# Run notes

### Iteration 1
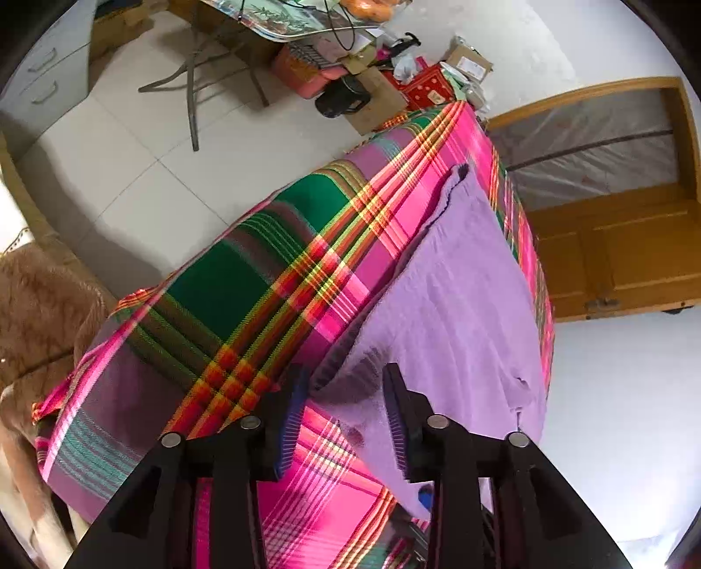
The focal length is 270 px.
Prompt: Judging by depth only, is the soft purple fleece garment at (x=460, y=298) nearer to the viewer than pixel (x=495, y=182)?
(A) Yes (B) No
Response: (A)


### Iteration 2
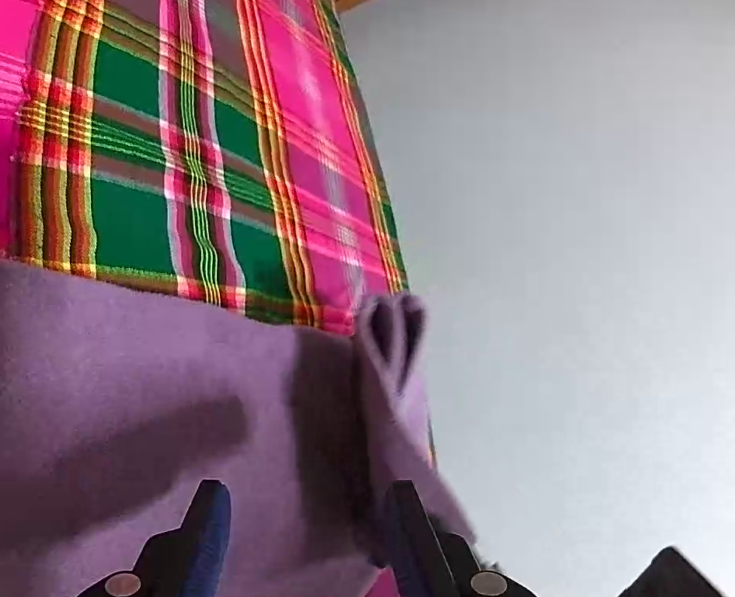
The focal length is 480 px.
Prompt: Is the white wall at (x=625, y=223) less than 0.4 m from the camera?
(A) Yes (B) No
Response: (B)

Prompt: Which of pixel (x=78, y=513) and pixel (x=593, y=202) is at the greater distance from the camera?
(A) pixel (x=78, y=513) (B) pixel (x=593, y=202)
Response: (B)

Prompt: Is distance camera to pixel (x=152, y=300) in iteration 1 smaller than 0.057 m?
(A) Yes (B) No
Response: (B)

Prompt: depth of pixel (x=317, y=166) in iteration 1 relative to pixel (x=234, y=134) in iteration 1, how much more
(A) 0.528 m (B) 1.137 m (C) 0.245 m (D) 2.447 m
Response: (C)

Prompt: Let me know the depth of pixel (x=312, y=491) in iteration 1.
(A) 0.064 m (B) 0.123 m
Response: (B)

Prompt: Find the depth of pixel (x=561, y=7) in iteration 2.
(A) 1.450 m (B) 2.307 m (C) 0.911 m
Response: (C)

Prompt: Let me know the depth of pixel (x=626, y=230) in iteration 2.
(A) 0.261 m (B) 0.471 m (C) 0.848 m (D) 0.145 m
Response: (C)

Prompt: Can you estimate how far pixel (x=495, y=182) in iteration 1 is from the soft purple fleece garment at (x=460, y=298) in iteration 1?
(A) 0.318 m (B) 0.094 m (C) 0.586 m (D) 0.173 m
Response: (A)

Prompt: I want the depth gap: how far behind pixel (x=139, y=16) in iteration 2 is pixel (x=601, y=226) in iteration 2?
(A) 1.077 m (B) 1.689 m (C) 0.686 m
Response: (C)

